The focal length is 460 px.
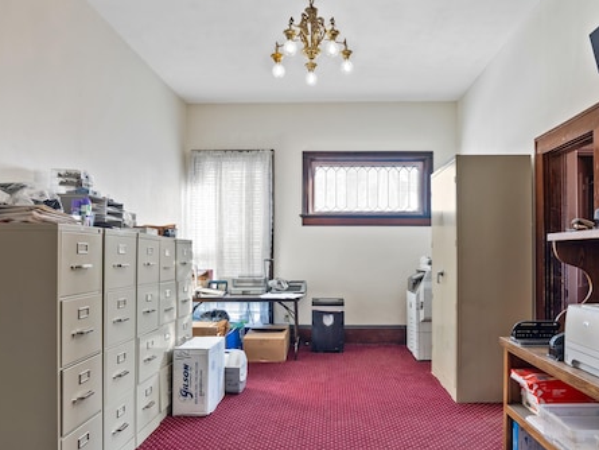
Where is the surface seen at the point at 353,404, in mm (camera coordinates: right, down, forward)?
(399, 1320, 3320)

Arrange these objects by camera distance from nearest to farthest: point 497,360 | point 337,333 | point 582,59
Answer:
point 582,59, point 497,360, point 337,333

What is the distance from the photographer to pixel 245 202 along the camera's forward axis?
5.54 meters

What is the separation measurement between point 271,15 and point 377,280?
3.16 m

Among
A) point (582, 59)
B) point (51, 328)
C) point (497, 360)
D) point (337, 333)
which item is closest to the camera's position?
point (51, 328)

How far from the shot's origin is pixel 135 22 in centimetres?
373

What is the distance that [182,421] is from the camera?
122 inches

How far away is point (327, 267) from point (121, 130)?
2.71m

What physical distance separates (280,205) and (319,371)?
6.95 feet

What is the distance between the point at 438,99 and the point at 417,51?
1418 millimetres

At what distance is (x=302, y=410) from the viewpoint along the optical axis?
3233 millimetres

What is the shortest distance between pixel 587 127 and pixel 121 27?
11.3 ft

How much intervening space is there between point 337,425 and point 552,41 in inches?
115

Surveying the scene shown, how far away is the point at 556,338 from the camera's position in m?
1.82

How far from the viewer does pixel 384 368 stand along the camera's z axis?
434 centimetres

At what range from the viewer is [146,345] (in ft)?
9.35

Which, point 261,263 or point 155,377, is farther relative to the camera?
point 261,263

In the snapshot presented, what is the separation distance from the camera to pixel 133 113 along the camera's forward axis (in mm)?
4276

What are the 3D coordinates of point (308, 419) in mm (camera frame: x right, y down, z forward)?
(67, 1307, 3049)

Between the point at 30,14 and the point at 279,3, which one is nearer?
the point at 30,14

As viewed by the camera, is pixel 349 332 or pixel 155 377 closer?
pixel 155 377

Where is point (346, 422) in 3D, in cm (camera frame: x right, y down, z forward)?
(31, 130, 298)

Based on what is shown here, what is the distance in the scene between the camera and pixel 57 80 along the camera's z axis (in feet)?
10.2
